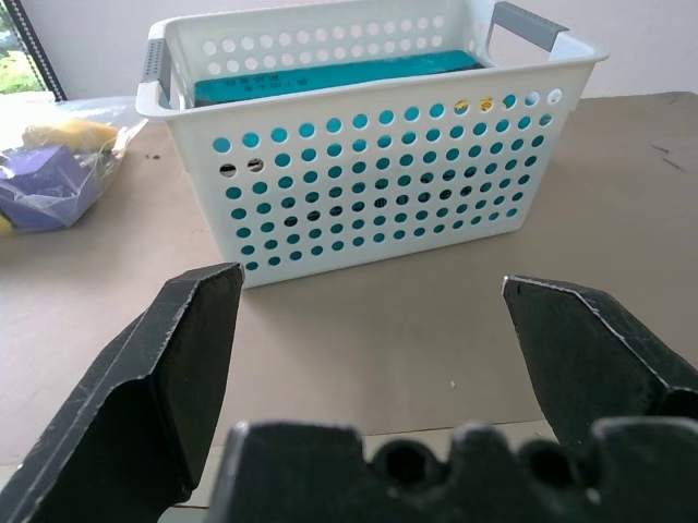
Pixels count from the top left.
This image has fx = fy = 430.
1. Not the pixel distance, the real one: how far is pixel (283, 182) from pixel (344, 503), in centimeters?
19.3
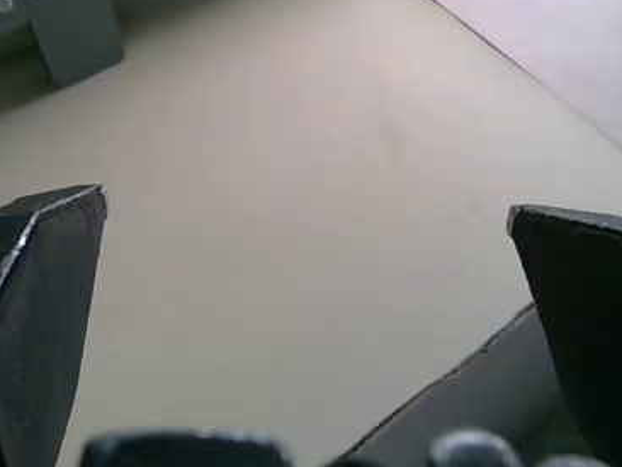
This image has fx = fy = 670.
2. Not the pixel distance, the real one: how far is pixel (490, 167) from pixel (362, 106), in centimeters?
6.4
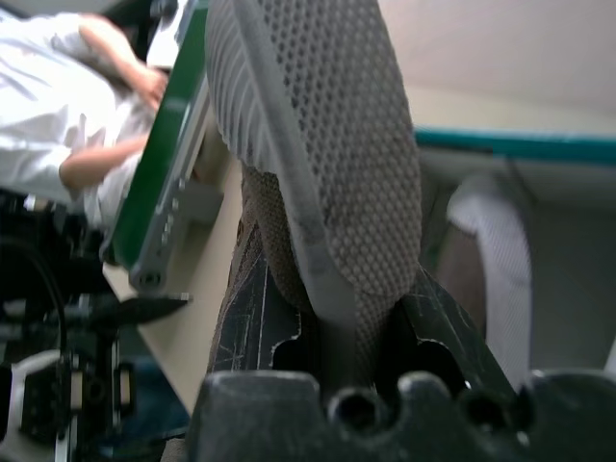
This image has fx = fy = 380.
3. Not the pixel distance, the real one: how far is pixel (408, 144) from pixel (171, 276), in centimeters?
43.3
